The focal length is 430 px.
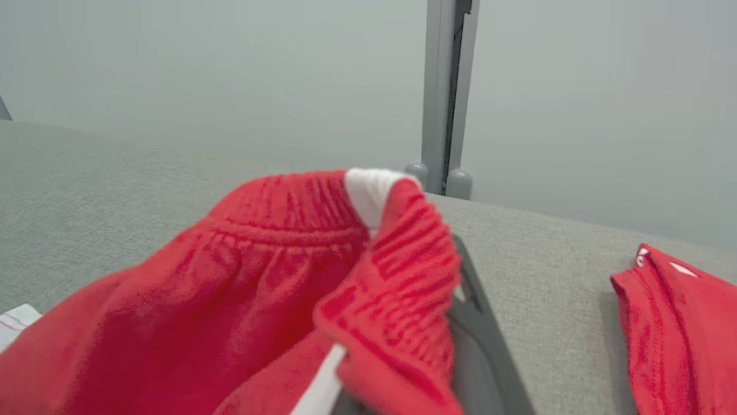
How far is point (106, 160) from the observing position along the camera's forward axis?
0.446m

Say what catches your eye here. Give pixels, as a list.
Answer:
- waistband (396,280)
- garment (144,368)

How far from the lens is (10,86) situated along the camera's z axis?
0.980 metres

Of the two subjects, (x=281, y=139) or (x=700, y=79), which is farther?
(x=281, y=139)

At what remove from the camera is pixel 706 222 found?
0.519m

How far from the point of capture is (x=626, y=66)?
18.60 inches

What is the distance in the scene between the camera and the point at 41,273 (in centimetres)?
29.6

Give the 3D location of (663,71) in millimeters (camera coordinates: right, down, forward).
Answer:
(347, -164, 457)

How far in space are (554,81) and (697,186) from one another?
0.784ft

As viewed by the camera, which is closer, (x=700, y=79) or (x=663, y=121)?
(x=700, y=79)

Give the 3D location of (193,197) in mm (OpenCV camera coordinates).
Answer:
(-141, -8, 373)

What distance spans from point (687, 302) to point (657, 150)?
0.380 meters

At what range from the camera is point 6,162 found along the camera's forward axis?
1.444 feet

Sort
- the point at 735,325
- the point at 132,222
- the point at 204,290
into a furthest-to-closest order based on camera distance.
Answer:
the point at 132,222 → the point at 735,325 → the point at 204,290

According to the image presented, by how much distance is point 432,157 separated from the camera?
2.143ft

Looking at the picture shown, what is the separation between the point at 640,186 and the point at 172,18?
0.743 m

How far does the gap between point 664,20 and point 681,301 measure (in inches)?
14.99

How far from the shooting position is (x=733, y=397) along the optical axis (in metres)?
0.162
